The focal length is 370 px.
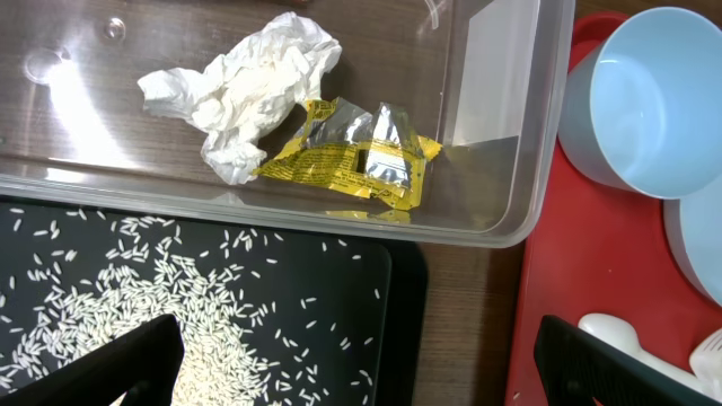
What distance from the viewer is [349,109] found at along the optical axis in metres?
0.196

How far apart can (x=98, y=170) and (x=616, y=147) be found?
0.350 meters

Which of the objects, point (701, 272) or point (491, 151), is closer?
point (491, 151)

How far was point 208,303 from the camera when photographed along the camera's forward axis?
0.713 feet

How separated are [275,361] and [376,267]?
8.5cm

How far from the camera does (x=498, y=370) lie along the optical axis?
261 mm

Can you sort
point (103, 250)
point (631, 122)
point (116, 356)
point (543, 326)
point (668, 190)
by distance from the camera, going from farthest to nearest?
point (631, 122)
point (668, 190)
point (103, 250)
point (543, 326)
point (116, 356)

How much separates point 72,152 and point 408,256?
0.684ft

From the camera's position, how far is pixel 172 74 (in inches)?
7.15

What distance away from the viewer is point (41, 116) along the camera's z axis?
0.202 meters

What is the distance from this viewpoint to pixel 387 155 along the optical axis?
0.592 feet

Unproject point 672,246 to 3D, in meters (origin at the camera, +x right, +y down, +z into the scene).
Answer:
(0.242, 0.033, 0.281)

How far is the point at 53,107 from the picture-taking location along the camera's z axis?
20.3cm

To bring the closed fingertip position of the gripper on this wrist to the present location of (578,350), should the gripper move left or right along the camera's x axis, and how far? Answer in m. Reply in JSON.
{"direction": "right", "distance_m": 0.047}

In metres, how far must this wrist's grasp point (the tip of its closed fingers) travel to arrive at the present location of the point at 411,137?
0.116

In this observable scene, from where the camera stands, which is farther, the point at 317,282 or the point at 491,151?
the point at 317,282

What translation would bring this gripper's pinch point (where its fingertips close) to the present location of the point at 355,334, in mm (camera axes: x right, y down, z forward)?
(-3, 50, 141)

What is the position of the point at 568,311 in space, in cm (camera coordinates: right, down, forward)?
(15.3, 8.0, 27.0)

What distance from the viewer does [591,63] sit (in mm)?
224

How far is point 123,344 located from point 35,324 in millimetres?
185

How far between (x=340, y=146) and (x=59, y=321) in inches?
7.26

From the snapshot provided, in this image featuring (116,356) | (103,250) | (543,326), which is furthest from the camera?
(103,250)

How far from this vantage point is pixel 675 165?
10.22 inches

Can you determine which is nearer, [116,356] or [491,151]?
[116,356]

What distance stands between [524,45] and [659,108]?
0.181 meters

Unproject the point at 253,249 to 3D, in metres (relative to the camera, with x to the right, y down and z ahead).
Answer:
(-0.066, 0.028, 0.222)

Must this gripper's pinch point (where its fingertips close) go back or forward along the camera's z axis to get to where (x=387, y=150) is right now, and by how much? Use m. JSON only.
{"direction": "forward", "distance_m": 0.085}
